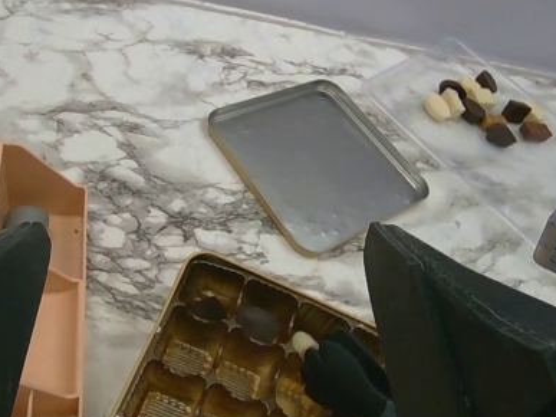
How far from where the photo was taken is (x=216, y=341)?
1.356 feet

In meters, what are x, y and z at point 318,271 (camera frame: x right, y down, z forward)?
(0.035, 0.055, 0.516)

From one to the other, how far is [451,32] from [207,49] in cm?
36.2

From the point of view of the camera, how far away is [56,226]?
1.466 ft

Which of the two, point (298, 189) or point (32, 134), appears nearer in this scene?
point (32, 134)

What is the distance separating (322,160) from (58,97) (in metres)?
0.276

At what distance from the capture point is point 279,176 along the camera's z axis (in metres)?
0.564

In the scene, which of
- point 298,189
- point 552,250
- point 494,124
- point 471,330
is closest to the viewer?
point 471,330

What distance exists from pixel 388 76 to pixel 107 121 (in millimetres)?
373

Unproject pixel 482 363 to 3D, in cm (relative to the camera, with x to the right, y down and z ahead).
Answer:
(3.0, 2.2, 8.6)

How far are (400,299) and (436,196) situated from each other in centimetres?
52.2

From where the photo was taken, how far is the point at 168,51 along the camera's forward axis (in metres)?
0.622

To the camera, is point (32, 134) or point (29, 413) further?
point (32, 134)

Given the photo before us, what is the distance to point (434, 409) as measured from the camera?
0.106 metres

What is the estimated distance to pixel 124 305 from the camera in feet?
1.432

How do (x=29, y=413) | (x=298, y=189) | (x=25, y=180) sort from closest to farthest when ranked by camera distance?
(x=29, y=413)
(x=25, y=180)
(x=298, y=189)

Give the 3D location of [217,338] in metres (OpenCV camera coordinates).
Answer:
(-0.044, 0.093, 0.411)

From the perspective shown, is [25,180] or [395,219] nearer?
[25,180]

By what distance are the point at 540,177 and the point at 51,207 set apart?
0.565 metres

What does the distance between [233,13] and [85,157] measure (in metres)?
0.309

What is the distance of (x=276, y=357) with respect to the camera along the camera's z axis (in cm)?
40.8

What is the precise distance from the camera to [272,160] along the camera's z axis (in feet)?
1.878

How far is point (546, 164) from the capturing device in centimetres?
72.4
